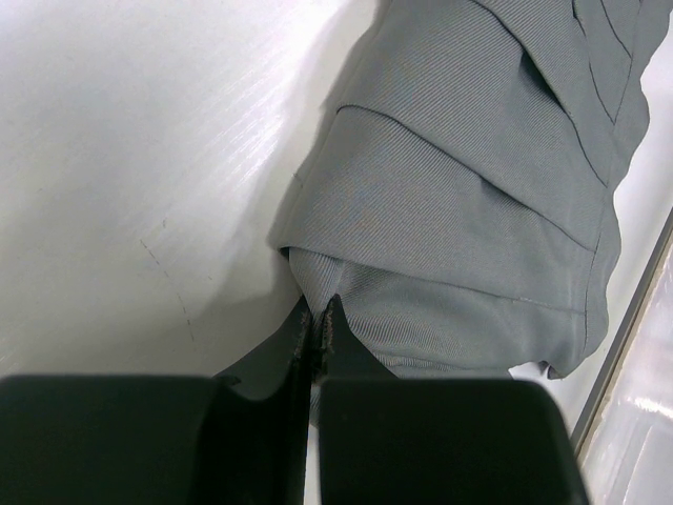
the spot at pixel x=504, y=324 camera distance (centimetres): 20.4
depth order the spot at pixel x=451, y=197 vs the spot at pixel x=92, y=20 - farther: spot at pixel x=451, y=197
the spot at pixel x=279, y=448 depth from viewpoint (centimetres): 5.6
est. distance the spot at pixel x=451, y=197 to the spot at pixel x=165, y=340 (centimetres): 11.6
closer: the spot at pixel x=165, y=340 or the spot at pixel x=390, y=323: spot at pixel x=165, y=340
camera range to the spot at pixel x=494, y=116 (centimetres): 17.1
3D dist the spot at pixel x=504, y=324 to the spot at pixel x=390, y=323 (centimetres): 7.6
